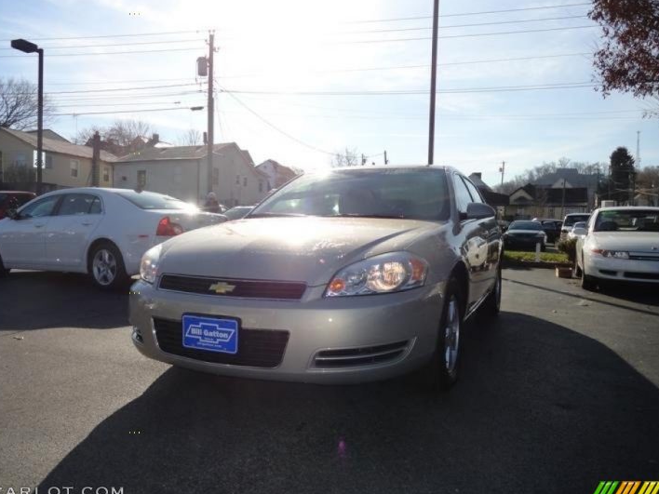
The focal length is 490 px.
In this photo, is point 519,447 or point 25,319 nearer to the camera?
point 519,447

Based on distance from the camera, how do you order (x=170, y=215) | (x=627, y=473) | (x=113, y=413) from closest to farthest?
(x=627, y=473) < (x=113, y=413) < (x=170, y=215)

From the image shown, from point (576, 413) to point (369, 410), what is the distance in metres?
1.24

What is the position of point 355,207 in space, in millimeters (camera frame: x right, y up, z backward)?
(197, 304, -3792)

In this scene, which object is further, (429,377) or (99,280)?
(99,280)

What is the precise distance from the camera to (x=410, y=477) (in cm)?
219

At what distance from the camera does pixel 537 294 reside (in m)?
7.74

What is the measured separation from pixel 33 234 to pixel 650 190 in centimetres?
8055

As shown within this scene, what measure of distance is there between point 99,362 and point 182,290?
4.90 feet

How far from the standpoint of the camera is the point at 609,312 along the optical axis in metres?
6.24

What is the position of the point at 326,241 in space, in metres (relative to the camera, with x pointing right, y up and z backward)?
(-0.02, 0.03, -2.85)

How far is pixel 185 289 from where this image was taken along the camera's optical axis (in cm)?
274

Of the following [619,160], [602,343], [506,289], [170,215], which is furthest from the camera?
[619,160]

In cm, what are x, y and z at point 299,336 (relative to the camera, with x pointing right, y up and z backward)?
(-15, -45, -245)

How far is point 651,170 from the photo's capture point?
77.6m

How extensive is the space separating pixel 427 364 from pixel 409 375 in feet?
1.40

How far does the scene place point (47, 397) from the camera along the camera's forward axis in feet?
9.93

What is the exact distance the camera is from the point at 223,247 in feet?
9.45

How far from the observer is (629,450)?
2483 mm

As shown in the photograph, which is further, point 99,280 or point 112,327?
point 99,280

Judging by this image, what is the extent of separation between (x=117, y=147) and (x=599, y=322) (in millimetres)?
61758

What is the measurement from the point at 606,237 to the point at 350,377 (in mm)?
6661

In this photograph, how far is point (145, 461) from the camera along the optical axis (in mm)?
2274
